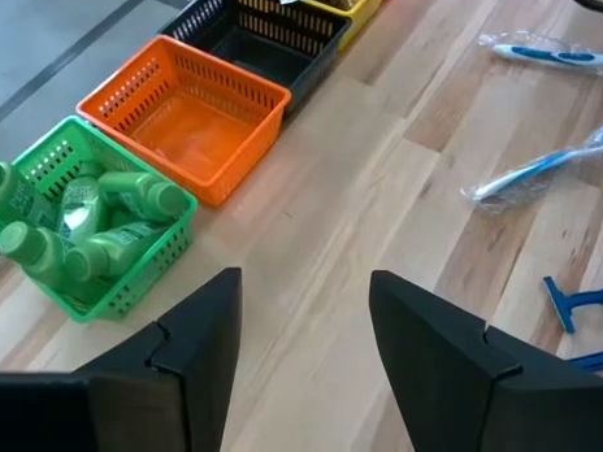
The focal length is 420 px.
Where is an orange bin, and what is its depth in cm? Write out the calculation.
Pixel: (190, 109)
Edges: (126, 63), (261, 157)
Span in the image = √((261 - 126)² + (157 - 63)²) = 165 px
Physical span ≈ 15.3 cm
Distance from the camera = focal length × physical span / span in the image = 420 × 15.3 / 165 = 38.9 cm
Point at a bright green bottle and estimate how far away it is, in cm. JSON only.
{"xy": [138, 192], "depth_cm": 29.5}
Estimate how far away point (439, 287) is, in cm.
31.4
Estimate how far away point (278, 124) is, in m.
0.368
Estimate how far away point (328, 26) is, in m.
0.404
